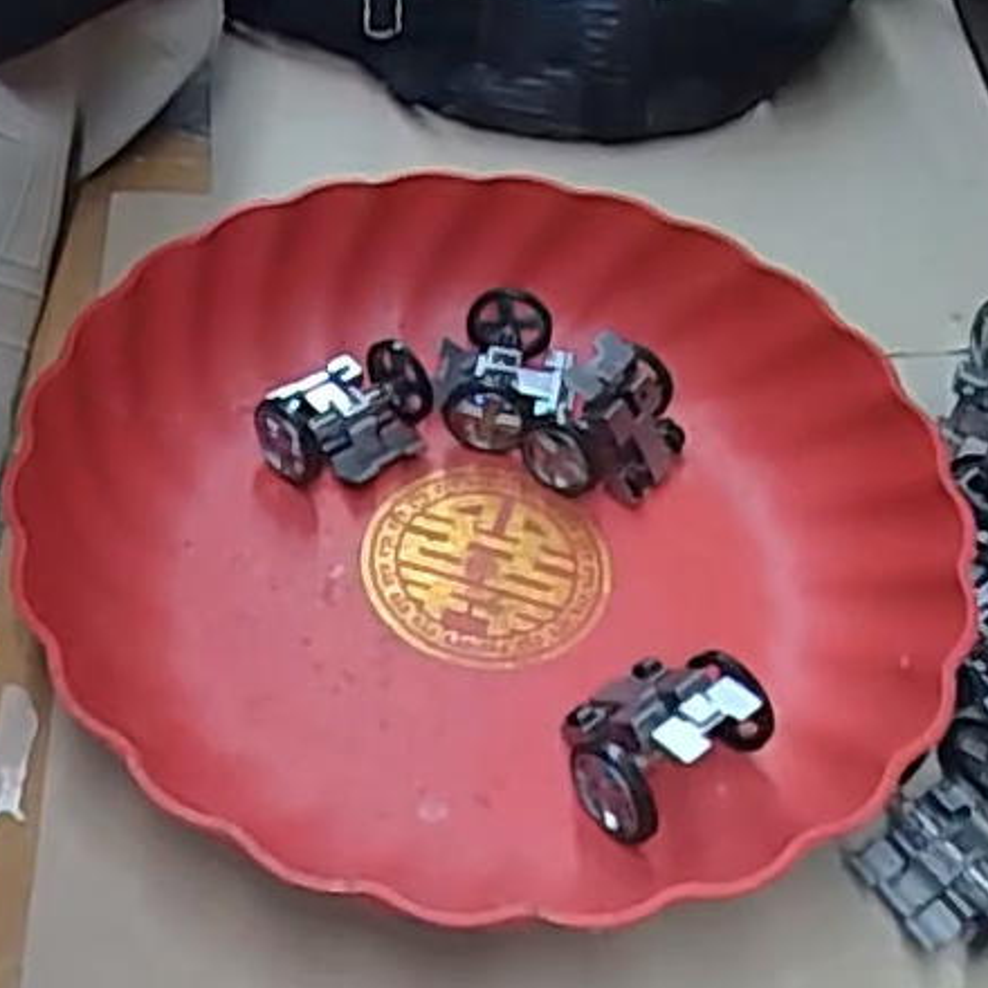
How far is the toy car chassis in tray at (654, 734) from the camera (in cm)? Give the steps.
Edge pixels: (579, 802), (746, 666)
Real span: about 5.5 cm
Apparent span = sqrt((746 - 579)^2 + (802 - 666)^2) = 215 px
Focal length: about 1380 px
Distance = focal length * real span / apparent span = 1380 * 5.5 / 215 = 35.3 cm
